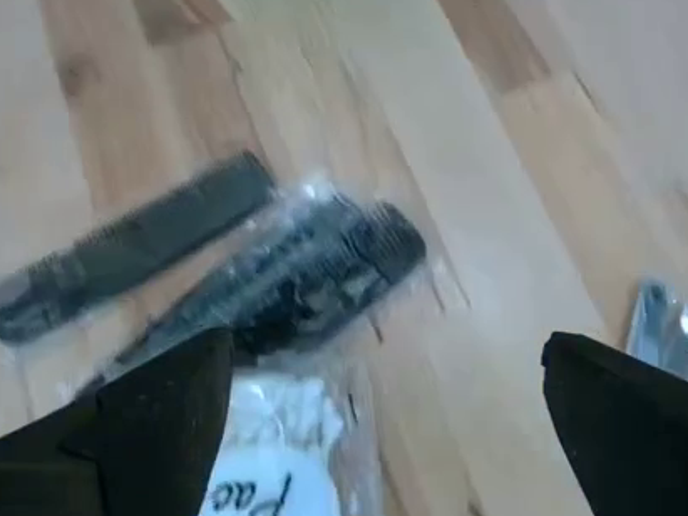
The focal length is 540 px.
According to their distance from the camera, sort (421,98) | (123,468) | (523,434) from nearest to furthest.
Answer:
1. (123,468)
2. (523,434)
3. (421,98)

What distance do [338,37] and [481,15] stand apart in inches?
2.54

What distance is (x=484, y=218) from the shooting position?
0.220m

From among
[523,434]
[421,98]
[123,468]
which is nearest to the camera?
[123,468]

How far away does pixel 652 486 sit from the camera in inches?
2.97

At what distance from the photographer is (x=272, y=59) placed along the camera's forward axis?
0.798 ft

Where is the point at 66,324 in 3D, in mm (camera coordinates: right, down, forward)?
(-112, 27, 217)

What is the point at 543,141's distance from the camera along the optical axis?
227 mm

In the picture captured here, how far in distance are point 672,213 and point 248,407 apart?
7.05 inches

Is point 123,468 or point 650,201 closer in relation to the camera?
point 123,468

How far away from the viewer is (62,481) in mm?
53

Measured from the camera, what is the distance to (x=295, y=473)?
169 mm

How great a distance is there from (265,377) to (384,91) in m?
0.132

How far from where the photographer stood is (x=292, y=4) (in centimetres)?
25.0

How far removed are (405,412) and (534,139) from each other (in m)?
0.123

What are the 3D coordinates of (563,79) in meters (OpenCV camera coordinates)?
(0.094, -0.077, 0.233)

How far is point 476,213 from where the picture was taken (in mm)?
221

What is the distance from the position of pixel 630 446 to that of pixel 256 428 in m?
0.119

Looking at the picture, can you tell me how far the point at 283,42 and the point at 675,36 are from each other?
0.564 feet

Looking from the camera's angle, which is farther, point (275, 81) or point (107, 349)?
point (275, 81)

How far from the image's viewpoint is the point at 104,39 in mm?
251

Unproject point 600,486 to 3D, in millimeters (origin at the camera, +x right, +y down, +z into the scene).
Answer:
(41, 37, 87)

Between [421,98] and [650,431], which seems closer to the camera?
[650,431]
